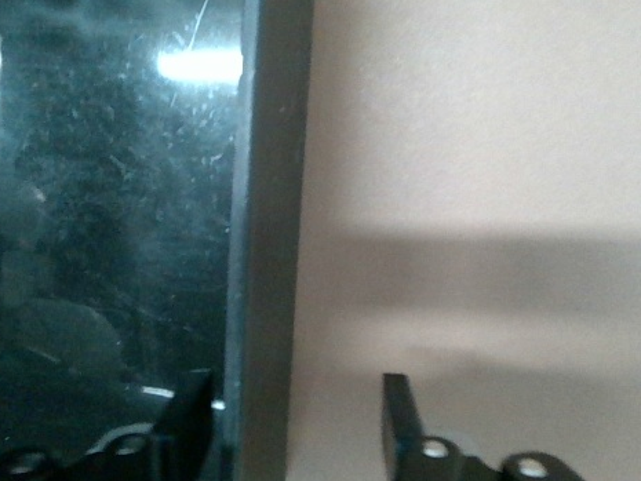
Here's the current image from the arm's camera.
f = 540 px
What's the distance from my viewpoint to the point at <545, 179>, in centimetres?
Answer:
around 19.8 cm
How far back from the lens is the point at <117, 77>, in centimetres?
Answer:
around 21.4 cm
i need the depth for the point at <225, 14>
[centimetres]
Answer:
around 20.4 cm
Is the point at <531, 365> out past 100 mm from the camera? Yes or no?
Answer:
yes
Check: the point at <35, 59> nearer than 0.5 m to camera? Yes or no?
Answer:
yes
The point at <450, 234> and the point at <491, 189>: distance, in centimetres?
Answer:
around 2.3 cm
